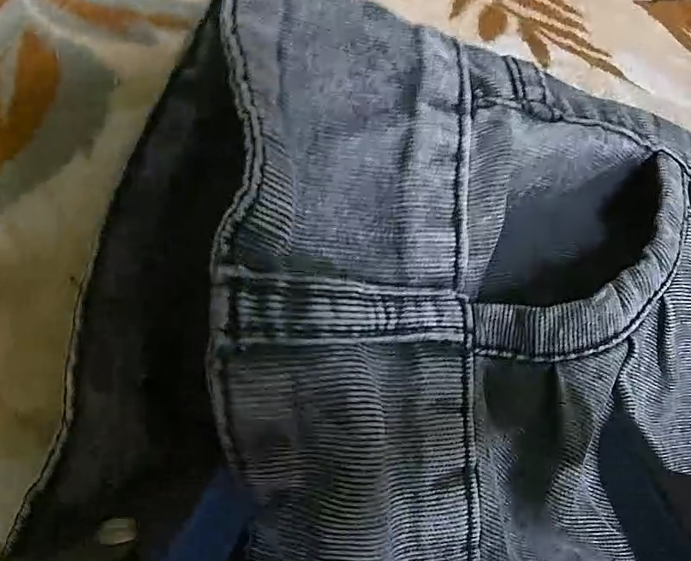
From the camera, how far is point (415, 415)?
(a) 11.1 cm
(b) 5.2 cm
(a)
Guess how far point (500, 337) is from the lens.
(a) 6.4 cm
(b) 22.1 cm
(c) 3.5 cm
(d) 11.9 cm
(d)
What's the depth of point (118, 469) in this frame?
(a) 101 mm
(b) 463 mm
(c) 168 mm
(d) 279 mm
(a)
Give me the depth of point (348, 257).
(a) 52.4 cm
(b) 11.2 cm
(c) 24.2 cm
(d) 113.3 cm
(b)
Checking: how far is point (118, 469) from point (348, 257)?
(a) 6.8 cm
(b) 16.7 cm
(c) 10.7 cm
(a)
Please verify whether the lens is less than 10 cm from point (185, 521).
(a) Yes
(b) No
(a)
